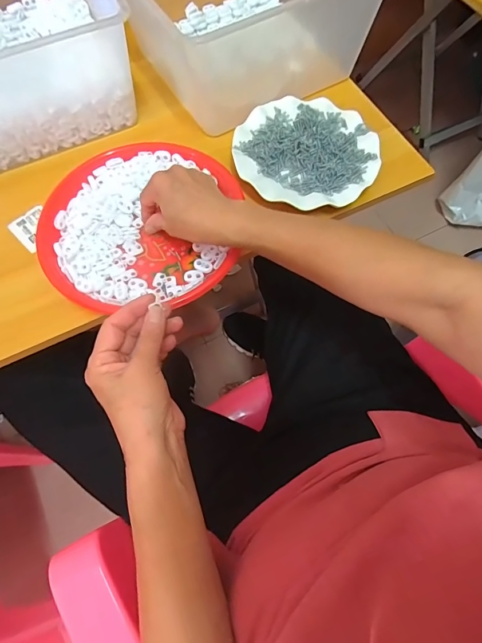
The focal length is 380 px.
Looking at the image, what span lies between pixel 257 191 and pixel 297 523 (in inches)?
13.88

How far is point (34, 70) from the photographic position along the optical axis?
1.556 feet

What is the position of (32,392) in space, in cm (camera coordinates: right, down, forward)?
(-24.8, 8.4, 45.0)

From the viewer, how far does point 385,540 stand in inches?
9.77

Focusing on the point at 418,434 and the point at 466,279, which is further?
the point at 418,434

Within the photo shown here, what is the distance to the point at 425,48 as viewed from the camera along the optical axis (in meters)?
0.91

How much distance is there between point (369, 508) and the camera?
0.28 metres

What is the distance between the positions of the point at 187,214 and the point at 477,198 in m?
0.86

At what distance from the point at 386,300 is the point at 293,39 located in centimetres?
47.6

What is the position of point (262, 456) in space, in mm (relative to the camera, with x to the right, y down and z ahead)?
(28, 177, 497)

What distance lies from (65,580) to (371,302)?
0.37 metres

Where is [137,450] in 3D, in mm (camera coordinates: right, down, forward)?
(-78, 97, 285)

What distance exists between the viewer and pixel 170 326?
339 millimetres

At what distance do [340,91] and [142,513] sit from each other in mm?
571

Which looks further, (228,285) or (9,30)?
(228,285)

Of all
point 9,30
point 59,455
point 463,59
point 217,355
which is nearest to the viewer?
point 59,455

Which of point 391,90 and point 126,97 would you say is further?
point 391,90

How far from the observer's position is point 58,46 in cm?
46.8

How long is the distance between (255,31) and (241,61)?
0.04 meters

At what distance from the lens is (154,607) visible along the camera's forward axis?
0.28 metres

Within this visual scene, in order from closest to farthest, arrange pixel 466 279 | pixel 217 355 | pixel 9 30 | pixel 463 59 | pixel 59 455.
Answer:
pixel 466 279 → pixel 59 455 → pixel 9 30 → pixel 217 355 → pixel 463 59

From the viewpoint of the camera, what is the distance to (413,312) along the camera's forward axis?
312 mm

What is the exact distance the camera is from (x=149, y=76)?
1.853 feet
